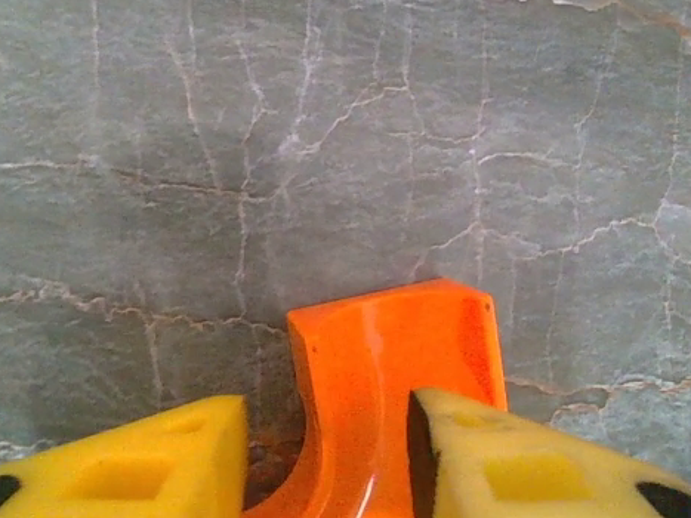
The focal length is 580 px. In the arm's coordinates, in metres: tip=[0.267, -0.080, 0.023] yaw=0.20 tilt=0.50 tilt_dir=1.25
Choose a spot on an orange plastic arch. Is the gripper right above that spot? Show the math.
Orange plastic arch: at (364, 351)
Spot straight below the gripper: (324, 421)
Offset right in the picture ≈ 0.007 m
Offset up in the picture ≈ 0.011 m
Picture right, in the arm's axes = (cos(yaw), sin(yaw)) = (cos(0.20), sin(0.20)) = (0.980, 0.199)
Picture up, in the arm's axes = (-sin(yaw), cos(yaw)) = (-0.199, 0.980)
Move = offset right × picture right + offset up × picture up = 0.007 × (0.980, 0.199) + 0.011 × (-0.199, 0.980) = (0.005, 0.012) m
New position = tip + move = (0.267, -0.080) + (0.005, 0.012) = (0.272, -0.068) m
Distance to move = √(0.005² + 0.012²) = 0.013 m
Lined up (within 0.02 m)? 0.013 < 0.02, so yes
